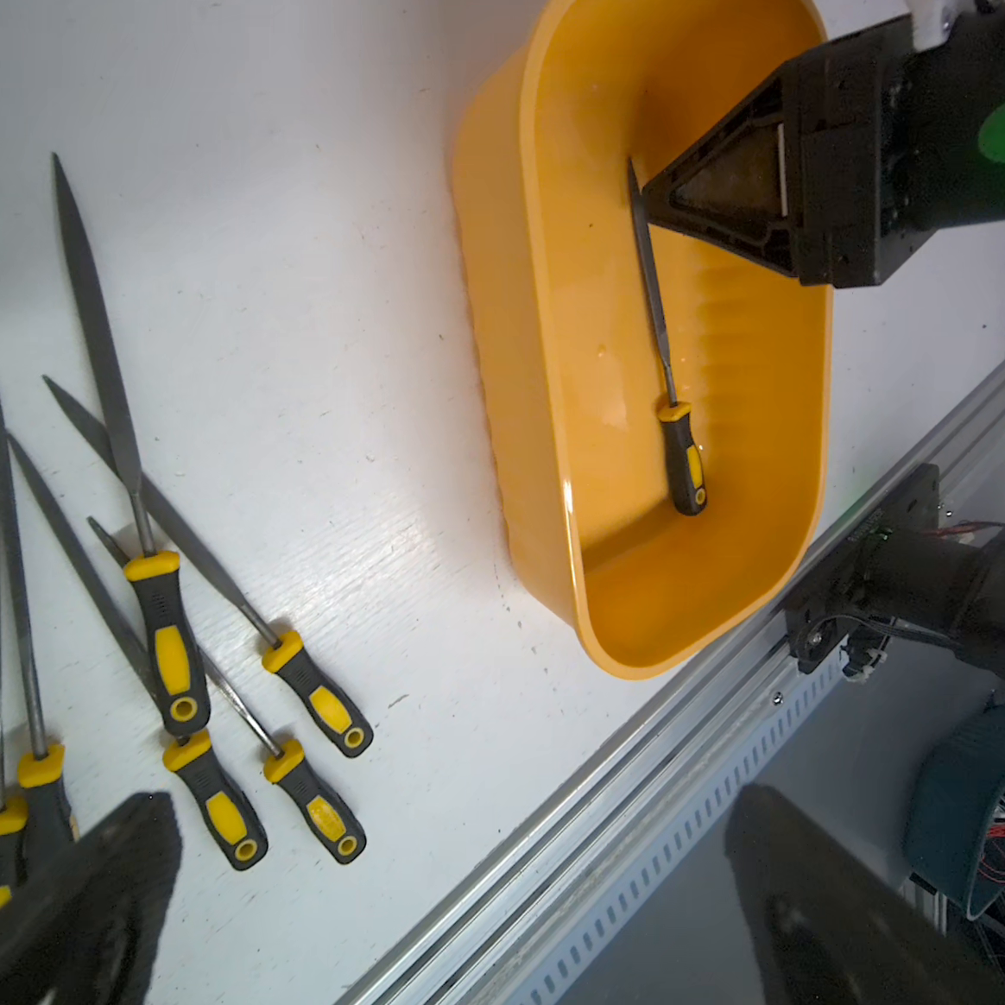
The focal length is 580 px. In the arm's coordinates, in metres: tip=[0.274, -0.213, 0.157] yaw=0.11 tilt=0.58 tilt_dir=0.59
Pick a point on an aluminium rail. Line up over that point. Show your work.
Aluminium rail: at (669, 767)
Spot straight below the gripper: (261, 552)
Offset right in the picture ≈ 0.251 m
Offset up in the picture ≈ -0.184 m
Picture right, in the arm's axes = (cos(yaw), sin(yaw)) = (cos(0.11), sin(0.11)) = (0.994, 0.110)
Picture up, in the arm's axes = (-sin(yaw), cos(yaw)) = (-0.110, 0.994)
Move = offset right × picture right + offset up × picture up = 0.251 × (0.994, 0.110) + (-0.184) × (-0.110, 0.994) = (0.270, -0.155) m
New position = tip + move = (0.274, -0.213) + (0.270, -0.155) = (0.544, -0.368) m
Distance to move = √(0.270² + (-0.155)²) = 0.311 m
Lined up before the move (within 0.02 m)? 0.311 ≥ 0.02, so no
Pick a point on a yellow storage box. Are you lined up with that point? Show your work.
Yellow storage box: at (534, 337)
Spot straight below the gripper: (261, 552)
Offset right in the picture ≈ 0.082 m
Offset up in the picture ≈ 0.074 m
Picture right, in the arm's axes = (cos(yaw), sin(yaw)) = (cos(0.11), sin(0.11)) = (0.994, 0.110)
Picture up, in the arm's axes = (-sin(yaw), cos(yaw)) = (-0.110, 0.994)
Move = offset right × picture right + offset up × picture up = 0.082 × (0.994, 0.110) + 0.074 × (-0.110, 0.994) = (0.073, 0.083) m
New position = tip + move = (0.274, -0.213) + (0.073, 0.083) = (0.347, -0.130) m
Distance to move = √(0.073² + 0.083²) = 0.111 m
Lined up (within 0.02 m)? 0.111 ≥ 0.02, so no
